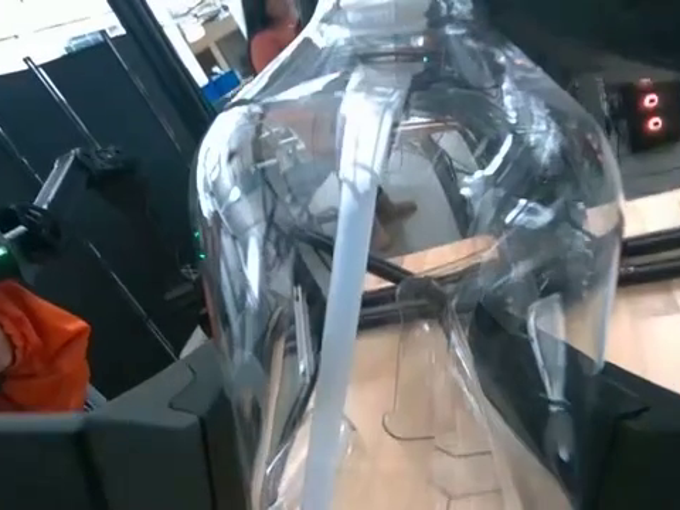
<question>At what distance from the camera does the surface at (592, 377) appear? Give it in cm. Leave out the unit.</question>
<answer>7.1</answer>
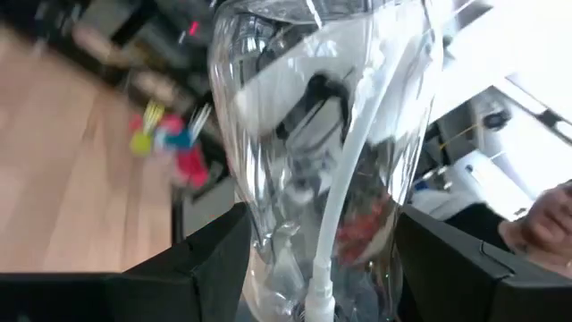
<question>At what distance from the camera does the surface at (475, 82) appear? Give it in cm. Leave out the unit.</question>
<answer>280.7</answer>
